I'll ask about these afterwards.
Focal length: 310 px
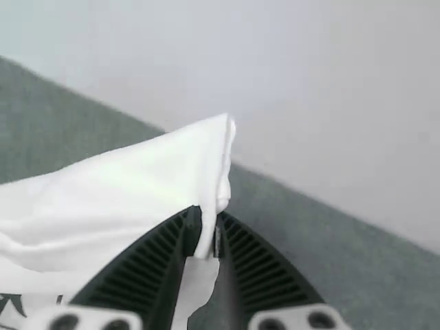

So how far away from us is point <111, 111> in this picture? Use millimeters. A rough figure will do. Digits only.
474
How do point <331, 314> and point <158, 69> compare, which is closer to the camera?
point <331, 314>
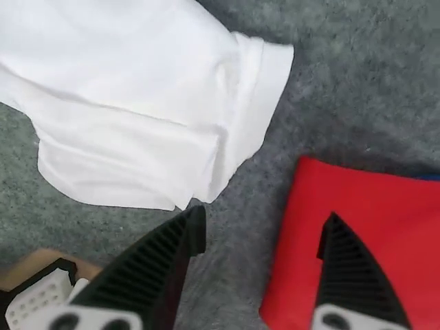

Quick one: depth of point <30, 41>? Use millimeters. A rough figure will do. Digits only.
202
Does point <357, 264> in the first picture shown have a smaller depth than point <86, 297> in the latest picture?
nope
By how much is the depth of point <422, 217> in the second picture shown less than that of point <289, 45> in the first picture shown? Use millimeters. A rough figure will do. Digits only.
111
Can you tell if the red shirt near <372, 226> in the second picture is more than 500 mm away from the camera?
nope
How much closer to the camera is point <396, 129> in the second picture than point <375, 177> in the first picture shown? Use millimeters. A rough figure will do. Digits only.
204
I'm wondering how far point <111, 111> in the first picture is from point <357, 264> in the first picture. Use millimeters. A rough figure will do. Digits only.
438
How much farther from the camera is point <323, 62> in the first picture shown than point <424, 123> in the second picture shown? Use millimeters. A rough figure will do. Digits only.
104
